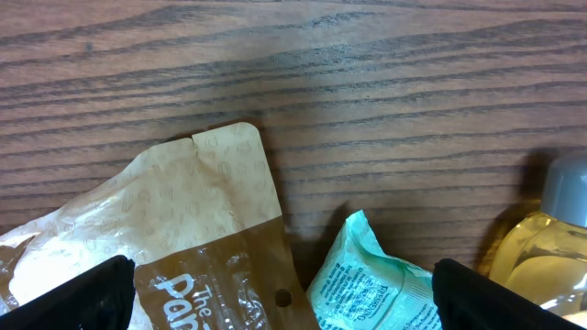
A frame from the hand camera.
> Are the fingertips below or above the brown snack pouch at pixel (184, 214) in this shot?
The fingertips appear below the brown snack pouch at pixel (184, 214) in the shot.
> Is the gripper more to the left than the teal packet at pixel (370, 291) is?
Yes
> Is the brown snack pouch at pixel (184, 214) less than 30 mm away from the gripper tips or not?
No
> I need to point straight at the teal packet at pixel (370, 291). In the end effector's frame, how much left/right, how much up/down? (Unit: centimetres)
In the tool frame, pointing the fingers straight at the teal packet at pixel (370, 291) calls for a shift of 3.3 cm to the right and 2.7 cm down.
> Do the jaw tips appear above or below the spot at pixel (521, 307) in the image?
In the image, the jaw tips are above the spot at pixel (521, 307).
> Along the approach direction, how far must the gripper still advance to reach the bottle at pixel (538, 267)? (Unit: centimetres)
The remaining forward travel before the fingers are even with the bottle at pixel (538, 267) is 2.3 cm.
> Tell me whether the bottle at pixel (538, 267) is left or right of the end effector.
In the photo, the bottle at pixel (538, 267) is found to the right of the gripper.
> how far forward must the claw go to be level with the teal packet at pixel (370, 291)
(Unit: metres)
Depth-wise, along the approach, the teal packet at pixel (370, 291) lies in front of the fingers by 0.017 m.
